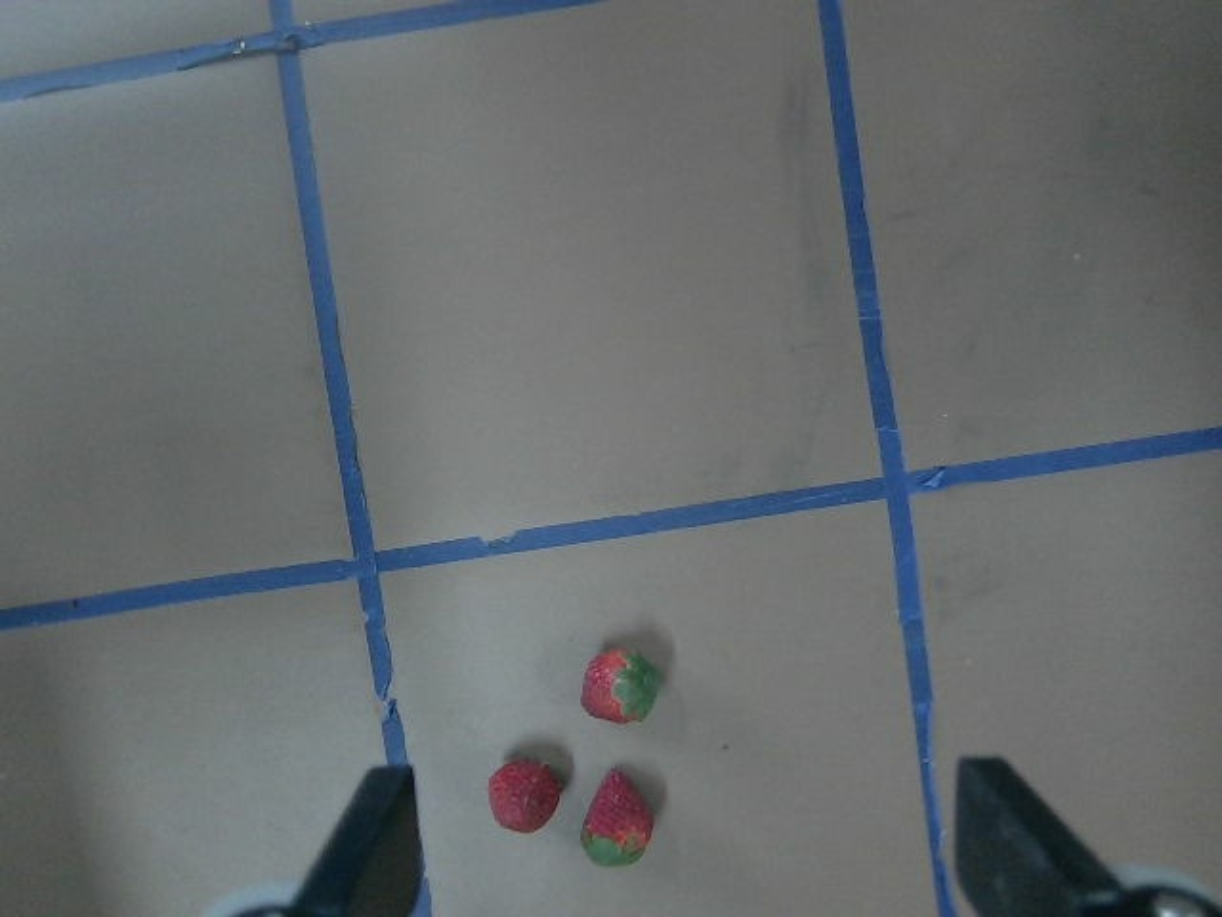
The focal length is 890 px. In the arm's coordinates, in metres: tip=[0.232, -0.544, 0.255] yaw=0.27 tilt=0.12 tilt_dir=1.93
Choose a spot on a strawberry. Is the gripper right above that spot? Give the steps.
Strawberry: pixel (617, 830)
Spot straight below the gripper: (653, 597)
Error right in the image: about -0.018 m
Error up in the image: about -0.096 m
Image right, in the arm's axes = (cos(yaw), sin(yaw)) = (cos(0.27), sin(0.27)) = (0.964, 0.267)
Image up, in the arm's axes = (-sin(yaw), cos(yaw)) = (-0.267, 0.964)
Move = error right * image right + error up * image up = -0.018 * (0.964, 0.267) + (-0.096) * (-0.267, 0.964) = (0.008, -0.097) m
Goal = tip + move = (0.232, -0.544) + (0.008, -0.097) = (0.240, -0.641) m
Length of the move = sqrt(0.008^2 + (-0.097)^2) = 0.097 m
Lined up (within 0.02 m)? 0.097 >= 0.02, so no
